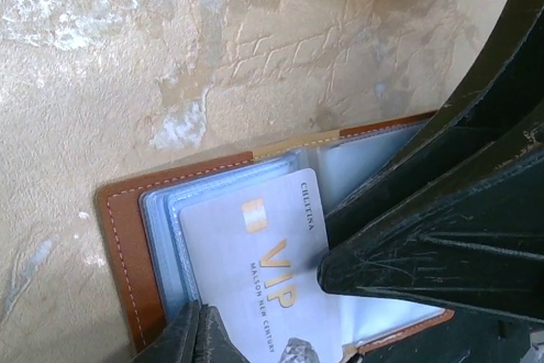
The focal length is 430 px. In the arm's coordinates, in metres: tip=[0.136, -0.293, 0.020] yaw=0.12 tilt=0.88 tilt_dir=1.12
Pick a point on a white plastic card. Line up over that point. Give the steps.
White plastic card: pixel (249, 266)
Spot straight below the gripper: (183, 307)
Gap right in the image: about 0.019 m
Gap up in the image: about 0.015 m
Image right, in the arm's axes = (cos(yaw), sin(yaw)) = (cos(0.12), sin(0.12)) = (0.993, 0.120)
Image up, in the arm's axes = (-sin(yaw), cos(yaw)) = (-0.120, 0.993)
Move = gap right * image right + gap up * image up = 0.019 * (0.993, 0.120) + 0.015 * (-0.120, 0.993) = (0.017, 0.017) m
New position = tip + move = (0.136, -0.293) + (0.017, 0.017) = (0.153, -0.276) m
Distance to move = sqrt(0.017^2 + 0.017^2) = 0.024 m
Lined up already (within 0.02 m)? 0.024 >= 0.02, so no
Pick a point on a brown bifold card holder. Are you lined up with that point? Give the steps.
Brown bifold card holder: pixel (122, 264)
Spot straight below the gripper: (183, 307)
Gap right in the image: about -0.023 m
Gap up in the image: about 0.018 m
Image right, in the arm's axes = (cos(yaw), sin(yaw)) = (cos(0.12), sin(0.12)) = (0.993, 0.120)
Image up, in the arm's axes = (-sin(yaw), cos(yaw)) = (-0.120, 0.993)
Move = gap right * image right + gap up * image up = -0.023 * (0.993, 0.120) + 0.018 * (-0.120, 0.993) = (-0.025, 0.015) m
New position = tip + move = (0.136, -0.293) + (-0.025, 0.015) = (0.111, -0.278) m
Distance to move = sqrt((-0.025)^2 + 0.015^2) = 0.029 m
Lined up (within 0.02 m)? 0.029 >= 0.02, so no
